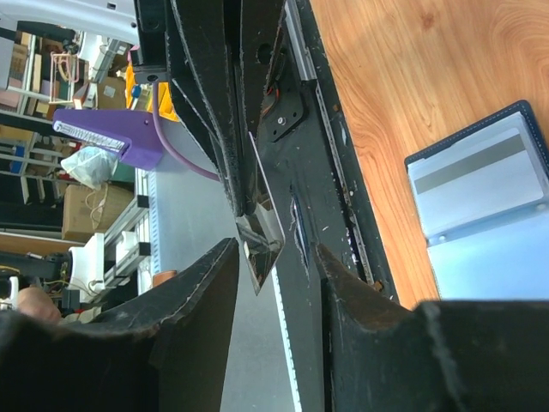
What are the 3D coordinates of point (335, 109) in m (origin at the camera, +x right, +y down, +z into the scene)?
(0.070, -0.110, 0.415)

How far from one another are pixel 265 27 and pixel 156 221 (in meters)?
0.683

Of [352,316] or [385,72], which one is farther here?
[385,72]

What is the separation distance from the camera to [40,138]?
509.9cm

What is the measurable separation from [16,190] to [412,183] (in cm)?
565.9

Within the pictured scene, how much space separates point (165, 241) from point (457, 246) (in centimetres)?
58.1

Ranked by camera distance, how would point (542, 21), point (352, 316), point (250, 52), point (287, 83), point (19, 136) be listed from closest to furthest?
point (352, 316)
point (250, 52)
point (542, 21)
point (287, 83)
point (19, 136)

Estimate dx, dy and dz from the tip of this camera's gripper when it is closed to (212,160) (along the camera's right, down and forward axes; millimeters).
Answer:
(-34, -43, 57)

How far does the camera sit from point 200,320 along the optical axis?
0.094 metres

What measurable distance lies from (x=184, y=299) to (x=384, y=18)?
0.377 metres

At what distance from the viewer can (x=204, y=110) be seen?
0.189m

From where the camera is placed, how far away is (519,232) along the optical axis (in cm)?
24.3

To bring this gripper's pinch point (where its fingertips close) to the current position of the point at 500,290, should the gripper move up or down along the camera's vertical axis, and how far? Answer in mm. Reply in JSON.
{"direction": "down", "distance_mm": 41}

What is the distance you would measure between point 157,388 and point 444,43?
347mm

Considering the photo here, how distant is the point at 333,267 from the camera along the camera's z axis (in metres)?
0.111

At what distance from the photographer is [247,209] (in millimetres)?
186

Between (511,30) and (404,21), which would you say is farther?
(404,21)

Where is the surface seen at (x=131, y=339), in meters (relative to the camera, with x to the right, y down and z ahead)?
(-0.021, 0.019, 0.054)

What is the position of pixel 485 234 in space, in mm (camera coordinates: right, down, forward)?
(152, 21, 259)

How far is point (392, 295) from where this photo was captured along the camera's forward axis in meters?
0.338

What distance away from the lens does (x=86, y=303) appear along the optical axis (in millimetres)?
1011

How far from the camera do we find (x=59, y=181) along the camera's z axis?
17.033 ft

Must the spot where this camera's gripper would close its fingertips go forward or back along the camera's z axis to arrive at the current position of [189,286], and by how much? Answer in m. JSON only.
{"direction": "back", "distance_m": 0.052}

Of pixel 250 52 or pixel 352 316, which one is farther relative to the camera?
pixel 250 52

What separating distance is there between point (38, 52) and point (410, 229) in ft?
16.198

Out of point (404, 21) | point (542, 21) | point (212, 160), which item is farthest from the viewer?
point (404, 21)

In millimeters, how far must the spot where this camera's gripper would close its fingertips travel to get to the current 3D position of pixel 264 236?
38
